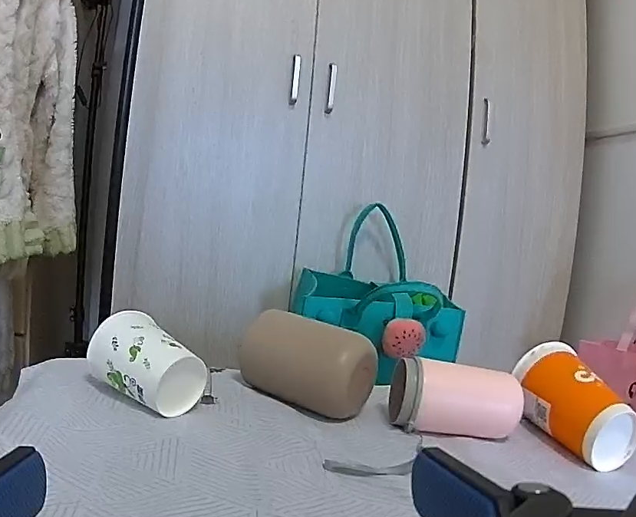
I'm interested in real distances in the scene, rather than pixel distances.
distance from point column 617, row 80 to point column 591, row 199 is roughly 30.4 cm
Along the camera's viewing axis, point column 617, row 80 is 120.1 cm out.
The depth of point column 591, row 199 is 130.7 cm.
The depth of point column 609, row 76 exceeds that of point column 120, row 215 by 23.9 cm.
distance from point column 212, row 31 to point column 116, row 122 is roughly 25.1 cm
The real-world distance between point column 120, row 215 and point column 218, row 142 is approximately 22.3 cm.
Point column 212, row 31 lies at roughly 100.3 cm from the camera.
